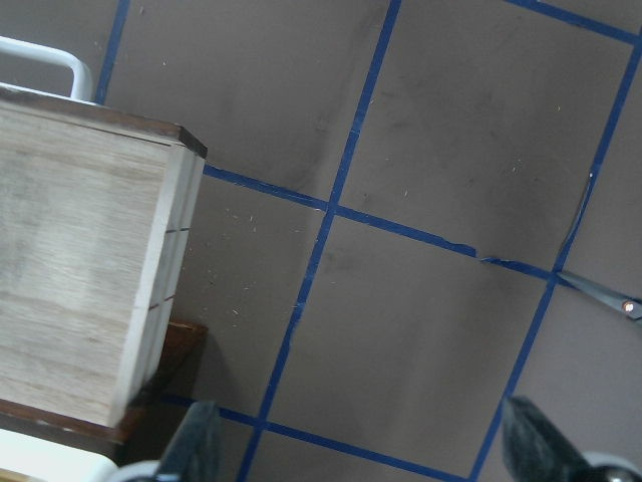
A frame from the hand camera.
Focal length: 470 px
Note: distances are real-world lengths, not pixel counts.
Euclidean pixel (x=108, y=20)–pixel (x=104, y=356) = 12 in
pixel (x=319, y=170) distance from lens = 18 in
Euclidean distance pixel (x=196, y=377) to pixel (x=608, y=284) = 17 in
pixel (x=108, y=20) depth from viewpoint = 17 in
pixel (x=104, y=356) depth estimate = 14 in
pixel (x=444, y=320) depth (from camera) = 19 in
